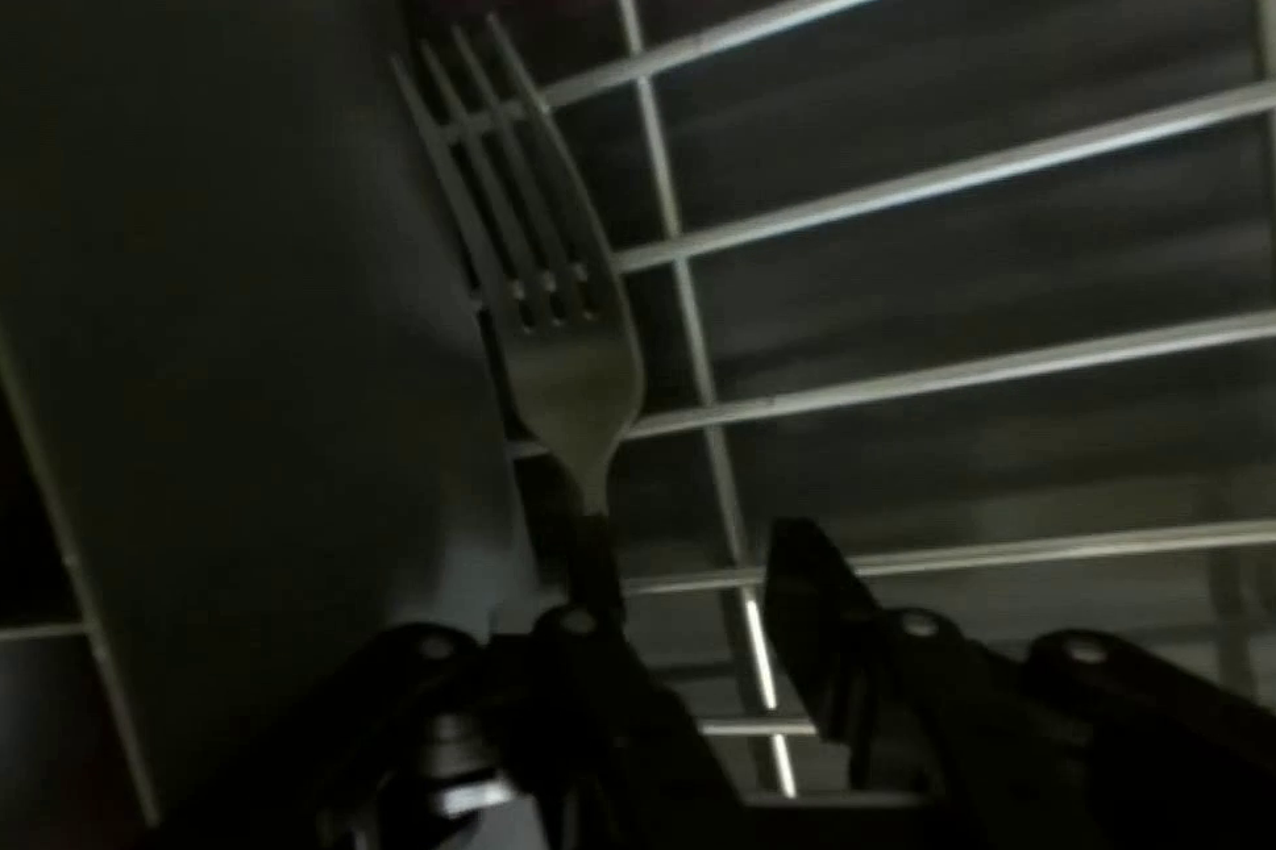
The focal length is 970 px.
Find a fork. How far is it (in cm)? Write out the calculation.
Position in the image: (564, 337)
Opposite edges: (494, 336), (623, 293)
Apparent size = √((623 - 494)² + (336 - 293)²) = 136 px
True size ≈ 2.5 cm
Distance from the camera = focal length · true size / apparent size = 970 · 2.5 / 136 = 17.8 cm
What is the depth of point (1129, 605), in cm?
17.2
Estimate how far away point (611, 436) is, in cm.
18.0
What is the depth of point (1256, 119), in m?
0.146
